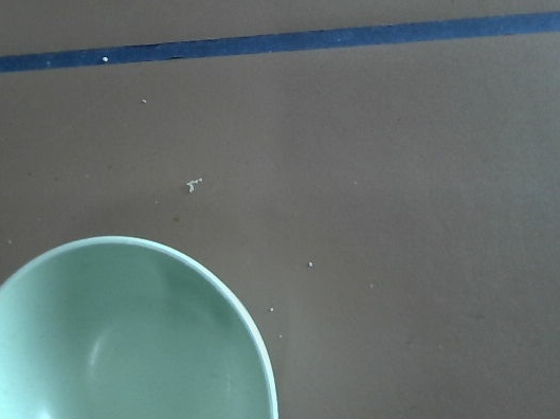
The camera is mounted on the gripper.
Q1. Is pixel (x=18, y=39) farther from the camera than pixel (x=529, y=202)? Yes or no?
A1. yes

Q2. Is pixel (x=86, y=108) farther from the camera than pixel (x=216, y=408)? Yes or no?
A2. yes

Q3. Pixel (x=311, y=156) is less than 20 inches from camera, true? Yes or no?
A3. yes

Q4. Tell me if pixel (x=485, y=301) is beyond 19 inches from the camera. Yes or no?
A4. no

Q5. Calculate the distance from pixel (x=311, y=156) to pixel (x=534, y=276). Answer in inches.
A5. 4.5 inches

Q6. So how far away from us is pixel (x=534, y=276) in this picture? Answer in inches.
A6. 8.7 inches

